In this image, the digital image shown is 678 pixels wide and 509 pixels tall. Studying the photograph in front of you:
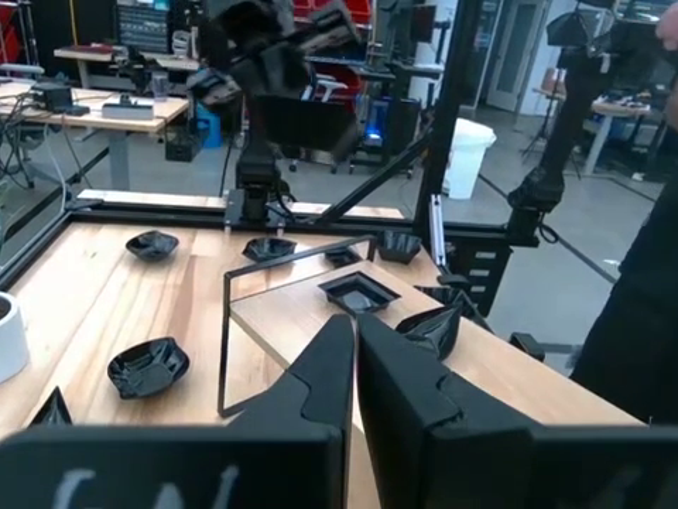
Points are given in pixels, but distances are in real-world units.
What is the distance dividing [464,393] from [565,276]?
10.268 feet

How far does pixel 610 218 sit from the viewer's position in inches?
153.46

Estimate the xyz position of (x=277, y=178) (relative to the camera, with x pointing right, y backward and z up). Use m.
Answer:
(-0.124, -0.907, 0.150)

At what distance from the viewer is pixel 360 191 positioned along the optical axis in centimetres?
95.8

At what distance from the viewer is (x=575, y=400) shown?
14.96 inches

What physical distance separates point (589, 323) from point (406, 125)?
197.4cm

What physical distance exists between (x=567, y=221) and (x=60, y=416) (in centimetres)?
391.7

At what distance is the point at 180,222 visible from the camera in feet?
2.991

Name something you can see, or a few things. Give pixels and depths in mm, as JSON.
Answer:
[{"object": "table", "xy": [71, 340], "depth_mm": 571}]

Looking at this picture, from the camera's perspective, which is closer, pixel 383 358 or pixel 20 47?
pixel 383 358

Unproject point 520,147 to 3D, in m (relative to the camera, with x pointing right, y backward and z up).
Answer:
(1.878, -4.859, 1.109)

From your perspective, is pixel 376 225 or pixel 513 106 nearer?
pixel 376 225

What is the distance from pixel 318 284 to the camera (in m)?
0.492

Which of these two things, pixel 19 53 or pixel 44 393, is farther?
pixel 19 53

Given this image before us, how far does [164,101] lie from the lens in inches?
89.80

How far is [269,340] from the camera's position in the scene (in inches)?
15.84

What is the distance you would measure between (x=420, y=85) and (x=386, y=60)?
0.333m

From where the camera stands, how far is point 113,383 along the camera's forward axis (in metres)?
0.488
